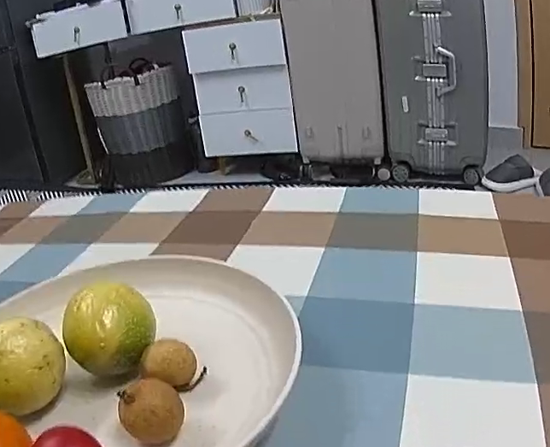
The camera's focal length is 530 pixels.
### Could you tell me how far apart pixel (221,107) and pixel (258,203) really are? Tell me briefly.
I'd say 1.50 metres.

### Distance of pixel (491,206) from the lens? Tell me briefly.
Around 0.43 metres.

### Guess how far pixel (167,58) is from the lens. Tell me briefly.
Depth: 2.10 metres.

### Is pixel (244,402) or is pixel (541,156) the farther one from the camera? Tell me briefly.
Pixel (541,156), I'd say.

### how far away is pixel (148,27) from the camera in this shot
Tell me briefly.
Pixel (148,27) sits about 1.83 metres away.

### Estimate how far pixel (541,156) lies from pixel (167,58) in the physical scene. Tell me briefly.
They're about 1.61 metres apart.

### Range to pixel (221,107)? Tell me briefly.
I'd estimate 1.91 metres.

